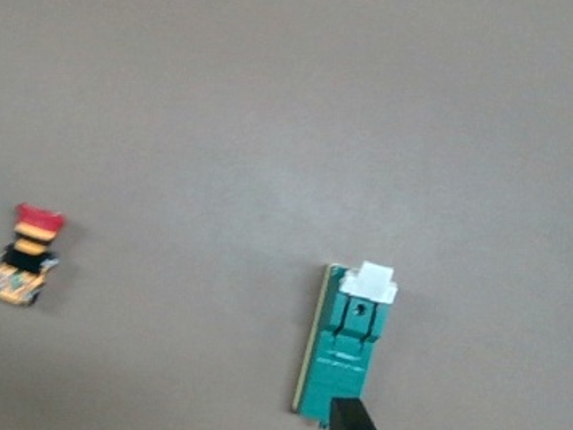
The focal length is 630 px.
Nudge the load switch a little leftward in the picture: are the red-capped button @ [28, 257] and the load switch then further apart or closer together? Closer together
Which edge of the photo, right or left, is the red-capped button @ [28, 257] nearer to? Left
